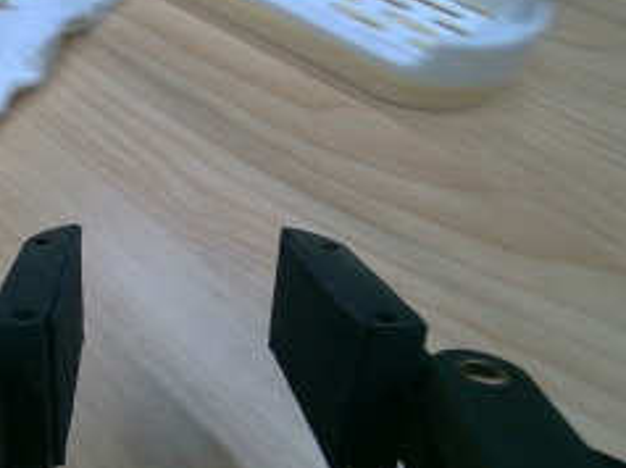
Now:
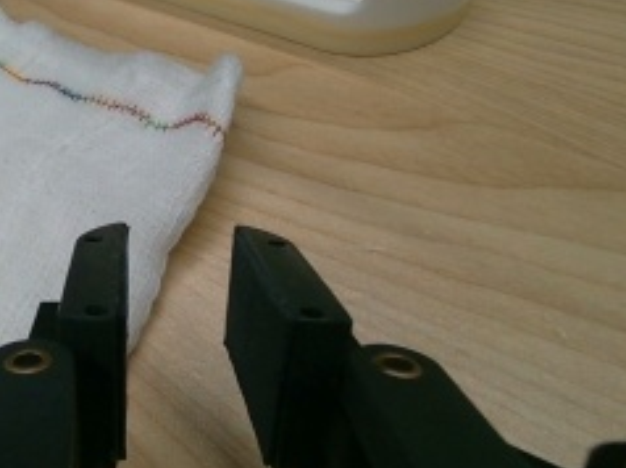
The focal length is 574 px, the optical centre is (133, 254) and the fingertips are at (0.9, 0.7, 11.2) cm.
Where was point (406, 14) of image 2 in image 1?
[459, 77]
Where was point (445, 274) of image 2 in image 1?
[484, 332]
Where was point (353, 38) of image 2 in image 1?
[406, 89]
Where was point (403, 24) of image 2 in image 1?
[454, 86]
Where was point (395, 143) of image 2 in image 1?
[440, 198]
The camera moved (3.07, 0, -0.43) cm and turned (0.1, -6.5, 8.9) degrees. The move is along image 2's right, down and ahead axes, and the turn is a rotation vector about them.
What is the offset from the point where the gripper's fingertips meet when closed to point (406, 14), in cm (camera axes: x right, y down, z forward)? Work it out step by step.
Same point in image 1: (459, 77)
Lens distortion: small
Corrected for the turn = (459, 77) rotated by (-0.1, 6.5, -8.9) degrees = (516, 8)
Shift in x = 516 - 406 = 110 px
Pixels from centre = 516 - 133 = 383 px
Depth = (focal length * move right - pixels from centre * move ahead) / shift = (574 * 3.07 - 383 * (-0.43)) / 110 = (1762.18 - (-164.69)) / 110 = 1926.87 / 110 = 17.5 cm
Right of the camera = (x - centre x) * depth / focal length = (406 - 133) * 17.5 / 574 = 8.3 cm
Down from the camera = (y - centre y) * depth / focal length = (14 - 254) * 17.5 / 574 = -7.3 cm
Offset = (right, down, depth) - fingertips = (8.3, -7.3, 17.5) - (0.9, 0.7, 11.2) = (7.4, -8.0, 6.3) cm
Would closing now pinch that exact spot? no
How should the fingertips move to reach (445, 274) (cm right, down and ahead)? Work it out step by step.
Same point in image 1: (484, 332)
Lens distortion: small
Corrected for the turn = (484, 332) rotated by (-0.1, 6.5, -8.9) degrees = (589, 274)
Shift in x = 589 - 445 = 144 px
Pixels from centre = 589 - 133 = 456 px
Depth = (focal length * move right - pixels from centre * move ahead) / shift = (574 * 3.07 - 456 * (-0.43)) / 144 = (1762.18 - (-196.08)) / 144 = 1958.26 / 144 = 13.6 cm
Right of the camera = (x - centre x) * depth / focal length = (445 - 133) * 13.6 / 574 = 7.4 cm
Down from the camera = (y - centre y) * depth / focal length = (274 - 254) * 13.6 / 574 = 0.5 cm
Offset = (right, down, depth) - fingertips = (7.4, 0.5, 13.6) - (0.9, 0.7, 11.2) = (6.5, -0.2, 2.4) cm
Would closing now pinch that exact spot? no
